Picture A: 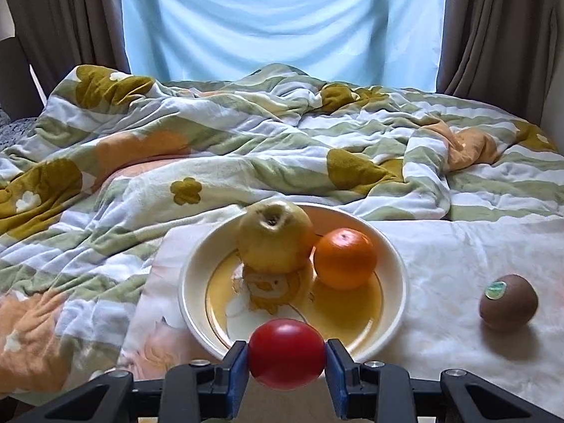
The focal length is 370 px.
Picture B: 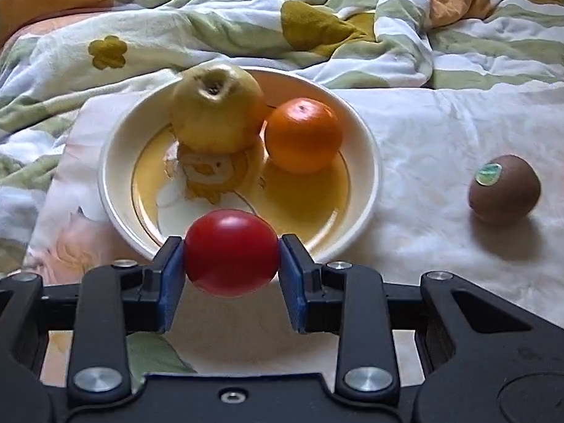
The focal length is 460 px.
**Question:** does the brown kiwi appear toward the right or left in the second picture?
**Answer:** Right

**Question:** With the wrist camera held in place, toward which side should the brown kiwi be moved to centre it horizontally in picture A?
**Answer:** Left

